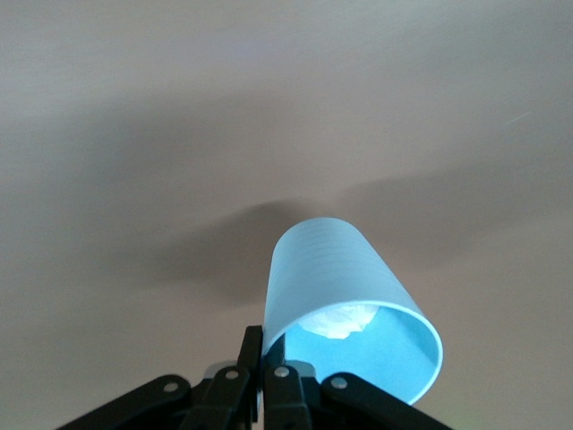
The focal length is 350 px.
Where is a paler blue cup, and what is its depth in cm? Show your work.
Location: (327, 268)
Opposite edges: (268, 285), (433, 326)
Size in pixels = √((433 − 268)² + (326 − 285)²) = 170 px
Actual size ≈ 7.2 cm
Distance from the camera = focal length × actual size / size in pixels = 350 × 7.2 / 170 = 14.8 cm
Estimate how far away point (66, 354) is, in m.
0.31
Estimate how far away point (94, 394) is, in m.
0.33
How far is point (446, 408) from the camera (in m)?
0.36
